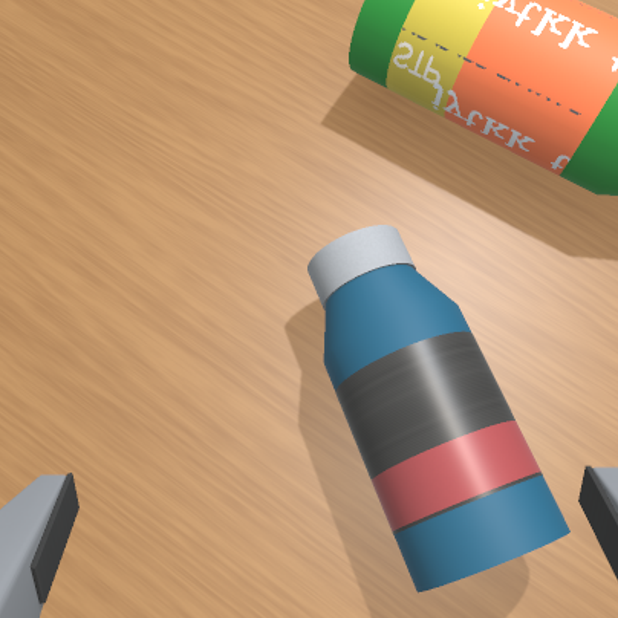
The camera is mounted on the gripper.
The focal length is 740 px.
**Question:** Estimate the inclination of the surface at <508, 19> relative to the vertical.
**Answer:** about 74°

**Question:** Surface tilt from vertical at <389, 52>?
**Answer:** about 17°

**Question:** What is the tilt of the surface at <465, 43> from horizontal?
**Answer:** about 43°

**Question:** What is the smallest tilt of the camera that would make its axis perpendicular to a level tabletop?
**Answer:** about 21°

